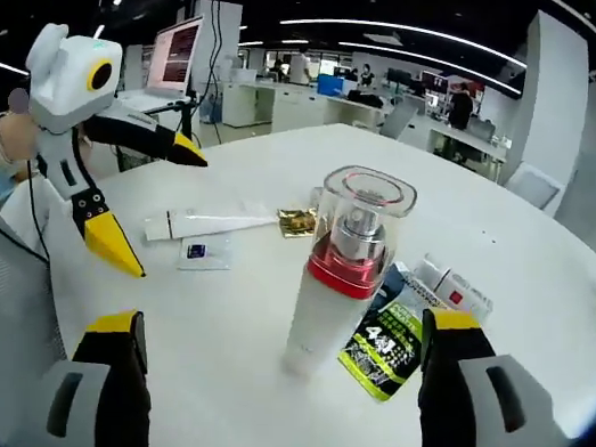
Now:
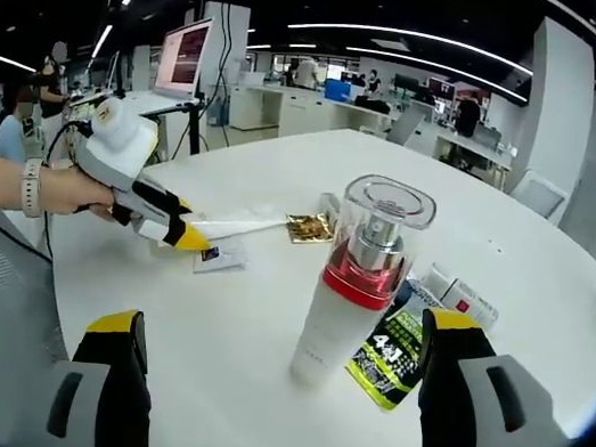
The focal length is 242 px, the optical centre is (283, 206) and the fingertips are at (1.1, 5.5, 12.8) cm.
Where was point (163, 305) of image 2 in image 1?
[157, 301]
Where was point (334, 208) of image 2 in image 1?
[319, 200]
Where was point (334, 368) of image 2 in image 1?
[325, 360]
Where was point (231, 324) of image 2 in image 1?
[224, 318]
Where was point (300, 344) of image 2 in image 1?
[290, 338]
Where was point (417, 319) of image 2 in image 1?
[411, 311]
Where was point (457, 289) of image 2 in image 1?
[450, 279]
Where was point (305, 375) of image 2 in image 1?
[296, 367]
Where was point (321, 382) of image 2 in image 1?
[312, 374]
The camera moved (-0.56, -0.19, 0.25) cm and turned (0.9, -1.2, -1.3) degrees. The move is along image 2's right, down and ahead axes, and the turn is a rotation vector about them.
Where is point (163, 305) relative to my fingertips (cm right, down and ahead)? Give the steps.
In image 1: (157, 301)
Lens distortion: too large to triangulate
Depth ~ 21.0 cm
Right of the camera ~ -12.2 cm
Down from the camera ~ 10.0 cm
Offset = (right, down, depth) - fingertips = (-12.2, 10.0, 21.0) - (1.1, 5.5, 12.8) = (-13.3, 4.5, 8.2) cm
If I closed now, would that point be between the fingertips? no
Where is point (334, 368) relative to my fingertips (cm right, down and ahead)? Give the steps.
In image 1: (325, 360)
Lens distortion: too large to triangulate
Depth ~ 13.4 cm
Right of the camera ~ 3.5 cm
Down from the camera ~ 11.0 cm
Offset = (right, down, depth) - fingertips = (3.5, 11.0, 13.4) - (1.1, 5.5, 12.8) = (2.4, 5.5, 0.6) cm
If I closed now, would that point be between the fingertips? no
